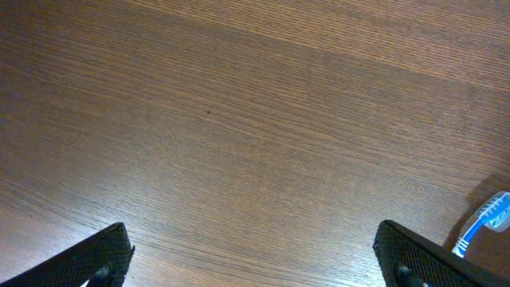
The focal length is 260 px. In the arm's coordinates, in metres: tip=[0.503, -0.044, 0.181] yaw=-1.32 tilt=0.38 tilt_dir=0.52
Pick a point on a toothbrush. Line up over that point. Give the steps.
Toothbrush: pixel (492, 212)
Where the gripper would land: (273, 159)
Gap right in the image: about 0.216 m
Gap up in the image: about -0.045 m
Image right, in the arm's axes = (cos(yaw), sin(yaw)) = (cos(-1.32), sin(-1.32)) = (0.248, -0.969)
Image up, in the arm's axes = (-sin(yaw), cos(yaw)) = (0.969, 0.248)
Move = gap right * image right + gap up * image up = 0.216 * (0.248, -0.969) + (-0.045) * (0.969, 0.248) = (0.010, -0.220) m
Goal = tip + move = (0.503, -0.044) + (0.010, -0.220) = (0.513, -0.264) m
Length of the move = sqrt(0.010^2 + (-0.220)^2) = 0.220 m
Lined up before the move (within 0.02 m)? 0.220 >= 0.02, so no
